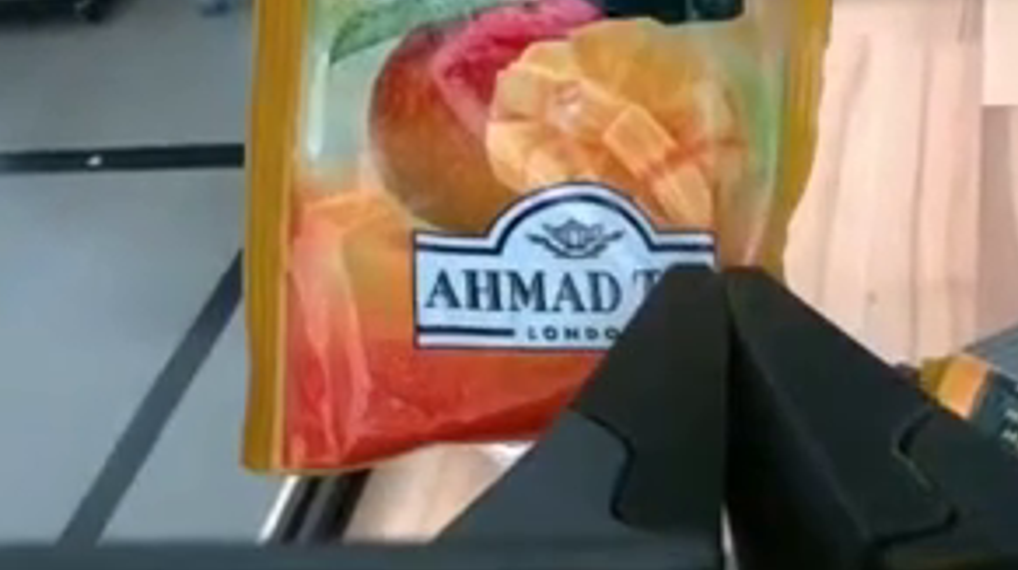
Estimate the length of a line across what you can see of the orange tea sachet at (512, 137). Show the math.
True size ≈ 5.6 cm
Opposite edges: (252, 124), (811, 152)
Apparent size = √((811 - 252)² + (152 - 124)²) = 560 px
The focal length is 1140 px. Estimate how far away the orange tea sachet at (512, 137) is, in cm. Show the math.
Distance from the camera = focal length · true size / apparent size = 1140 · 5.6 / 560 = 11.4 cm
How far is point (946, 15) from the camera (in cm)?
59.9
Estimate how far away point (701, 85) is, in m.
0.114
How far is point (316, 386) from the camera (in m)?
0.109
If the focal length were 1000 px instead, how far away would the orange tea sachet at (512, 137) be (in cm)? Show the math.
Distance from the camera = focal length · true size / apparent size = 1000 · 5.6 / 560 = 10.0 cm
